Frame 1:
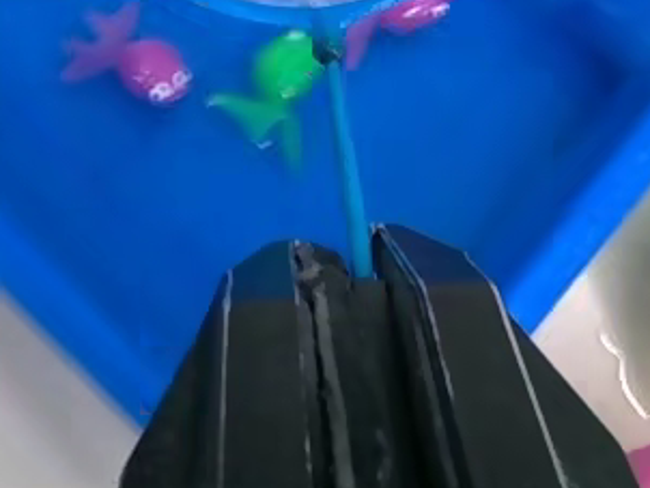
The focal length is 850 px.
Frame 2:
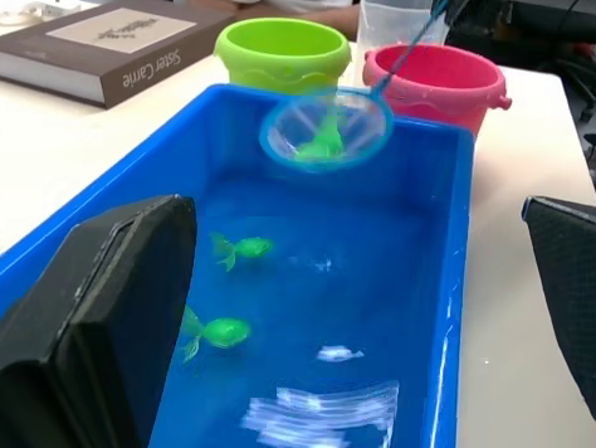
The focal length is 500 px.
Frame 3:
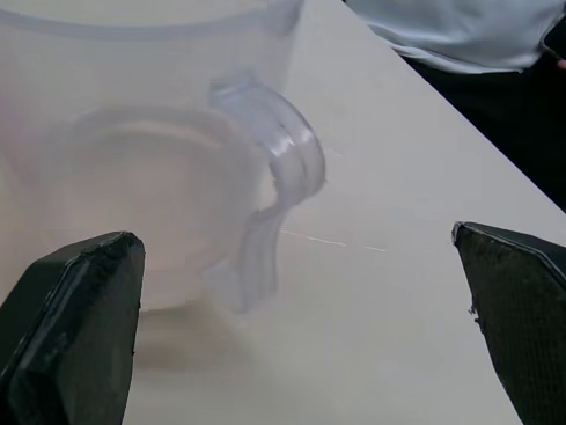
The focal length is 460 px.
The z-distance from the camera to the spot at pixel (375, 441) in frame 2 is 21 centimetres.
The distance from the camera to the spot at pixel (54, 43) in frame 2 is 55 centimetres.
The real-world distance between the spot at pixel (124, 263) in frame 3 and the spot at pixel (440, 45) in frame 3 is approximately 79 centimetres.
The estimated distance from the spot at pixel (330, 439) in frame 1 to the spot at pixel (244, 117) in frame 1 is 18 centimetres.
